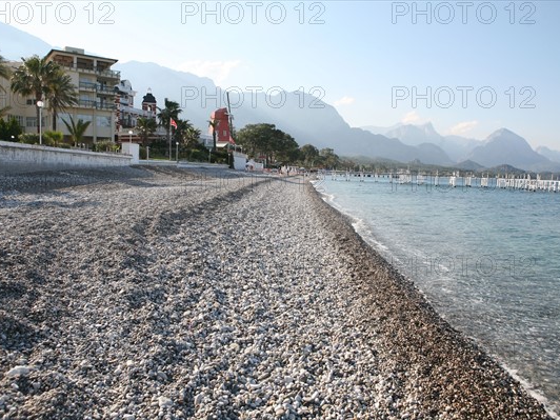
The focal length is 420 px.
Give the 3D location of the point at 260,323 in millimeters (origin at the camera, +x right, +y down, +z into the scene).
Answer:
(-332, 1945, 7214)

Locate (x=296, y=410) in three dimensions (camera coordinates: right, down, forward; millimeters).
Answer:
(189, 2313, 4873)

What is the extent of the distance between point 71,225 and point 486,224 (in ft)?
92.3

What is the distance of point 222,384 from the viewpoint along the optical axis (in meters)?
5.14

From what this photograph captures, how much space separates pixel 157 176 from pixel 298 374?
33.8 metres

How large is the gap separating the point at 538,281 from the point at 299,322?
32.2 feet

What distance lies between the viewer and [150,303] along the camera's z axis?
719 cm

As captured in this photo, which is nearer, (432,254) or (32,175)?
(432,254)

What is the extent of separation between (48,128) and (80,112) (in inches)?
162

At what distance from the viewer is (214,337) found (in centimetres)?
637

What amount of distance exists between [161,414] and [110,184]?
75.9ft

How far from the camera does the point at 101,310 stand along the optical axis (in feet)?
21.7

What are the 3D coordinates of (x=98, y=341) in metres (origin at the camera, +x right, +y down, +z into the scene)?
(-2.43, 1.76, 5.66)

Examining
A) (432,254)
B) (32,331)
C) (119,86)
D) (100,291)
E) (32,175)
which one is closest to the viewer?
(32,331)

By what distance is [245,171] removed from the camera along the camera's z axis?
76880mm

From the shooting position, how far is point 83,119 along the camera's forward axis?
168 ft

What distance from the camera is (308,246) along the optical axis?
48.8 ft

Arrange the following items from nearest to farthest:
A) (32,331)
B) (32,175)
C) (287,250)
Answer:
(32,331), (287,250), (32,175)

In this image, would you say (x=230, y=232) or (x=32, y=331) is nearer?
(x=32, y=331)

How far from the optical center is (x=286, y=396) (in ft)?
16.8

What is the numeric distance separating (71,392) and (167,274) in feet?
14.6

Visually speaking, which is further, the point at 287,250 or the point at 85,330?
the point at 287,250

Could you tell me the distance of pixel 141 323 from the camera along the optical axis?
6.42 metres
